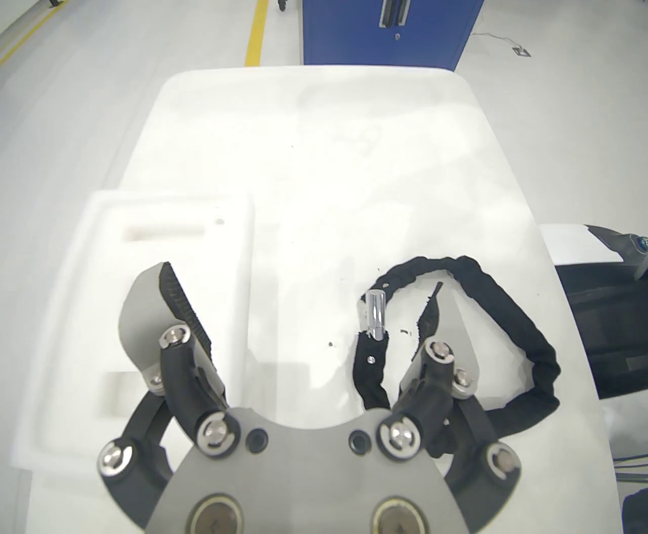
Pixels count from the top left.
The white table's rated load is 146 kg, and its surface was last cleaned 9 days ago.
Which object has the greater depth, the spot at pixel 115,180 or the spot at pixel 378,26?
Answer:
spot at pixel 115,180
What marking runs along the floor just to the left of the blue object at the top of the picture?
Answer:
A yellow stripe
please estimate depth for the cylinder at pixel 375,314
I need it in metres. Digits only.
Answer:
0.238
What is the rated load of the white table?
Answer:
The white table's rated load is 146 kg.
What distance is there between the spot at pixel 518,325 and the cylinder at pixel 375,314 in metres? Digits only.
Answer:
0.154
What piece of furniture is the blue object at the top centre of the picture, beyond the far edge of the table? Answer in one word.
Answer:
Cabinet
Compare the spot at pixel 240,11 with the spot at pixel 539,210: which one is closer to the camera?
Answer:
spot at pixel 539,210
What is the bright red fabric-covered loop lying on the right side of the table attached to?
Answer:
The loop is black, not red; it's attached to a shiny metal cylinder
